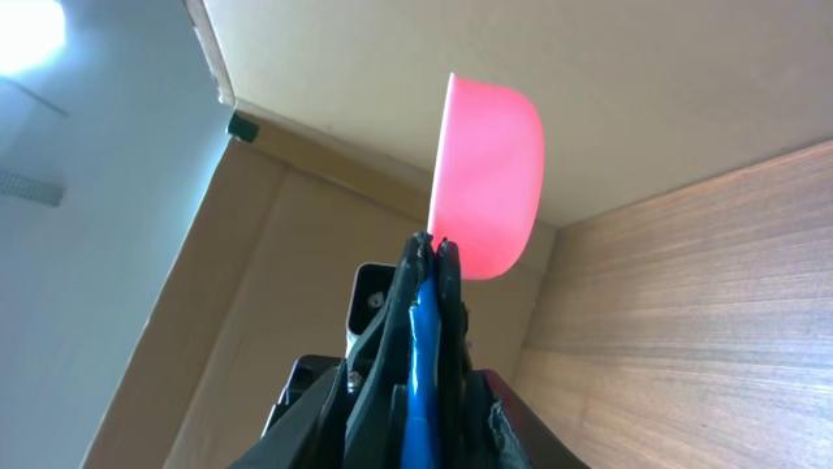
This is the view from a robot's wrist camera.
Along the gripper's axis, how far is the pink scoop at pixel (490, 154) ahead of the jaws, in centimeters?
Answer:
5.3 centimeters.
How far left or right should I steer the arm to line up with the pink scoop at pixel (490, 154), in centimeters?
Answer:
Right 2.3 centimeters.
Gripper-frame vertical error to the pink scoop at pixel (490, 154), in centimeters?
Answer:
Up 4.0 centimeters.
